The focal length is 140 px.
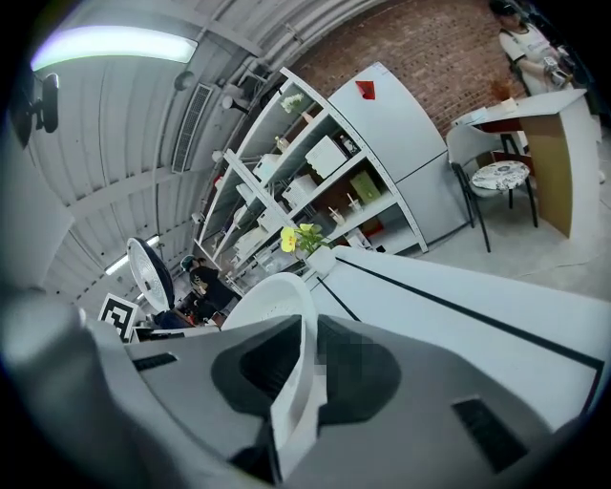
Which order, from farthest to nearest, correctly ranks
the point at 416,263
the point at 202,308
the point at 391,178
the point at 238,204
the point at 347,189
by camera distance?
1. the point at 202,308
2. the point at 238,204
3. the point at 347,189
4. the point at 391,178
5. the point at 416,263

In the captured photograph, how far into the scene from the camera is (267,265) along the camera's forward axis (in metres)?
1.788

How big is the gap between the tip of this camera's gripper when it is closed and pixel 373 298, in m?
0.134

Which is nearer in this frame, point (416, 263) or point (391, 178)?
point (416, 263)

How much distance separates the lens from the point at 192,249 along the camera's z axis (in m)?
3.930

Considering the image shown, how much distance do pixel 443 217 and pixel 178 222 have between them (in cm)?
469.2

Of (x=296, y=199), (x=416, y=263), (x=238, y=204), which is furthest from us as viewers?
(x=238, y=204)

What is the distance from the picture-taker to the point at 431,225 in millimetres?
989

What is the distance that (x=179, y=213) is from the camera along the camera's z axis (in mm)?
2632

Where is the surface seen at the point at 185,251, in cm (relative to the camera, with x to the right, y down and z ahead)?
(-433.9, 23.3, 419.3)

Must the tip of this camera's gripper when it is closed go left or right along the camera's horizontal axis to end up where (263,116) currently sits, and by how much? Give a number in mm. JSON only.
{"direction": "left", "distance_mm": 378}

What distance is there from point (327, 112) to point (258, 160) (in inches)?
44.06

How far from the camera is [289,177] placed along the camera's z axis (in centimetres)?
177.2

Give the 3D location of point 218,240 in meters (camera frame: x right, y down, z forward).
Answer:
(-1.592, -0.084, 2.293)

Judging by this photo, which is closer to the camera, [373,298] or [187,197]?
[373,298]

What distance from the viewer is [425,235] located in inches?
41.22

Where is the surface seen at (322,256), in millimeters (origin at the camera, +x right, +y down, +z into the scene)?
(31, 27, 344)

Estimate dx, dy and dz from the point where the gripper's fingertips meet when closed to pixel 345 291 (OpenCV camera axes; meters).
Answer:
(0.072, 0.032, 0.146)

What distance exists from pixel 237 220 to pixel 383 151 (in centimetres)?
166.0

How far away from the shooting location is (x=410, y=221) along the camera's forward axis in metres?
0.981

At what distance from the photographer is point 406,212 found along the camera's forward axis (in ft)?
3.185

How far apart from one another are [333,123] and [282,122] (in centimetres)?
55.3

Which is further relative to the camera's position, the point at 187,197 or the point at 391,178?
the point at 187,197

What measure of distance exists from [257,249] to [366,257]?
67.85 inches

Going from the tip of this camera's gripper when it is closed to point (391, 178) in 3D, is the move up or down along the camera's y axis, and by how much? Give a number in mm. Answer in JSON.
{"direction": "up", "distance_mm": 554}

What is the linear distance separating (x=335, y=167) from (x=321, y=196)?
28.30 inches

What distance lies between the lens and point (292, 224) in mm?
1442
